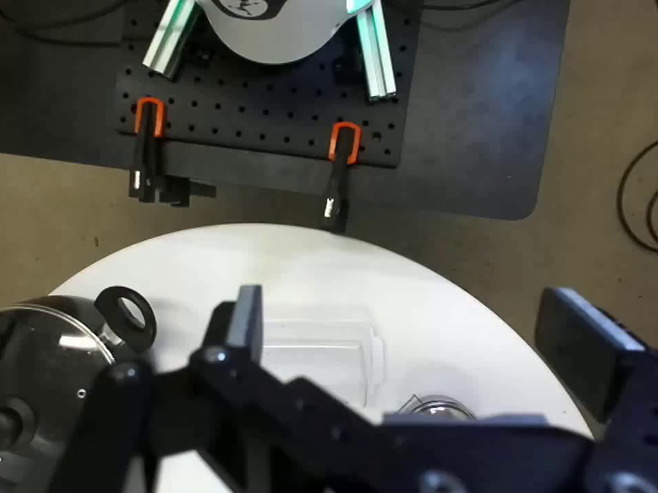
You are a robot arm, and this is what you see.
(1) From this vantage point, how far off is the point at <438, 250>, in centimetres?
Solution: 147.0 cm.
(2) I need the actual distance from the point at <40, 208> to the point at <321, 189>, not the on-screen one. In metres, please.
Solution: That's roughly 1.475 m.
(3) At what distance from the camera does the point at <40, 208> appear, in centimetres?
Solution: Its depth is about 164.4 cm.
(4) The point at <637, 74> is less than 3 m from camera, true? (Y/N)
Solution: Y
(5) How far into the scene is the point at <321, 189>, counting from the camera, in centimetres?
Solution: Roughly 52.7 cm.
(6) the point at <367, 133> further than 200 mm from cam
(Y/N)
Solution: Y
